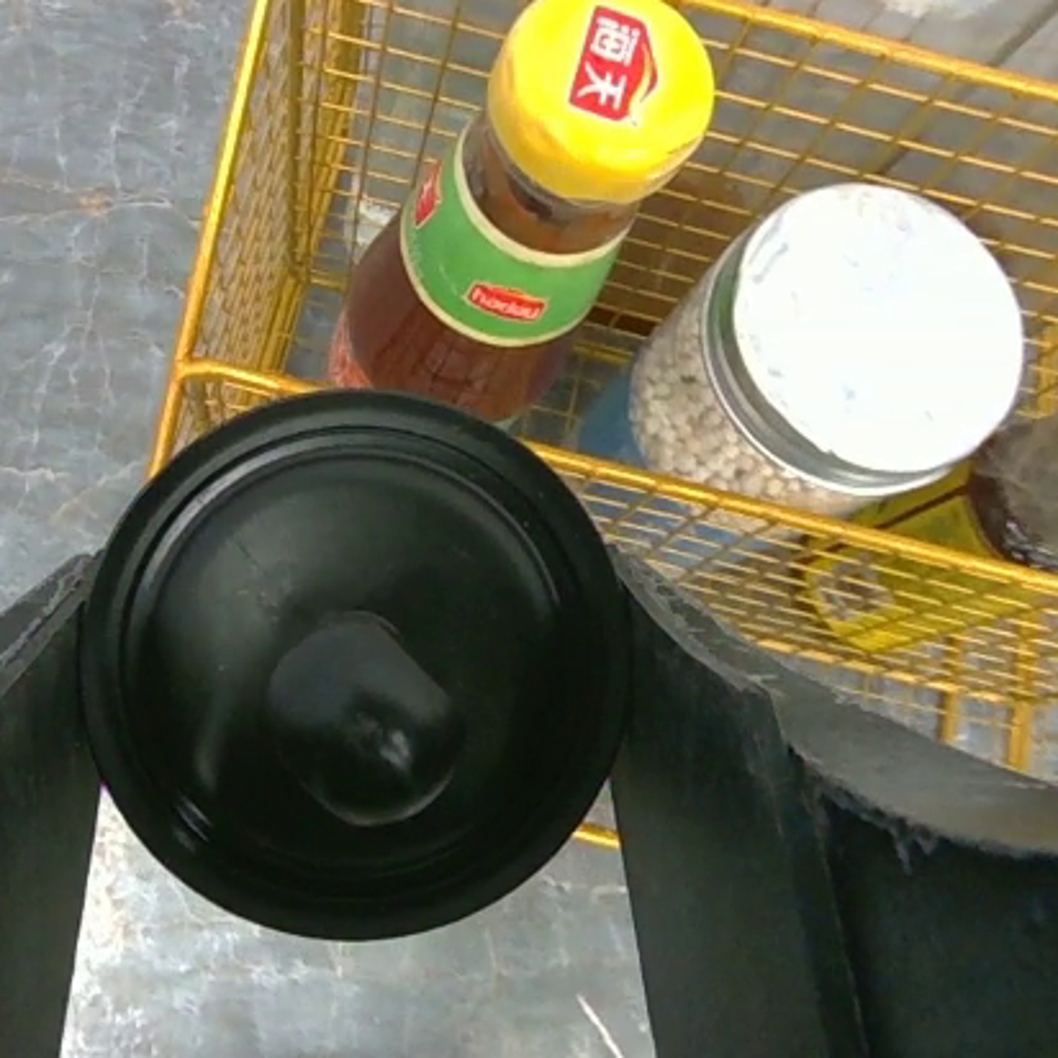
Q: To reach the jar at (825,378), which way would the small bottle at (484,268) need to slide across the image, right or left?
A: right
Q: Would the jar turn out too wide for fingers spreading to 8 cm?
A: no
